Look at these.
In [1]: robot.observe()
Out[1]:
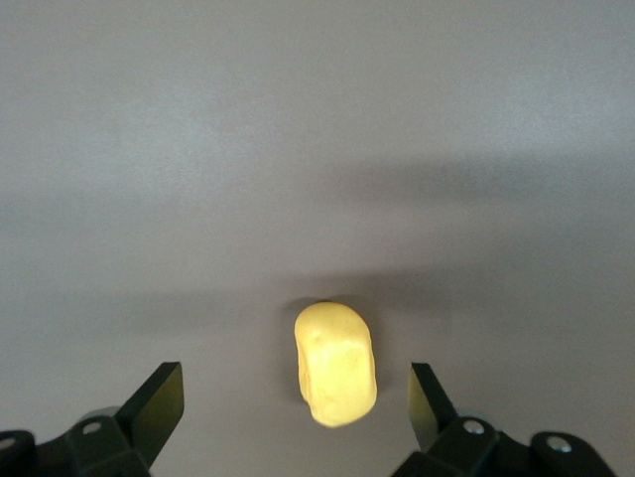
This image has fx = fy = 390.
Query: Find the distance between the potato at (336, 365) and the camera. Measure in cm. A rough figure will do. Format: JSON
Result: {"value_cm": 23}
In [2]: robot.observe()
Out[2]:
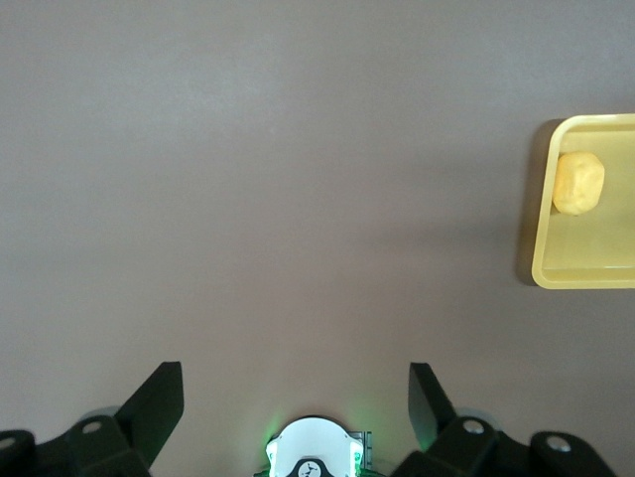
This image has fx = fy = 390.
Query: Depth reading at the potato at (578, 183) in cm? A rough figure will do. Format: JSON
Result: {"value_cm": 53}
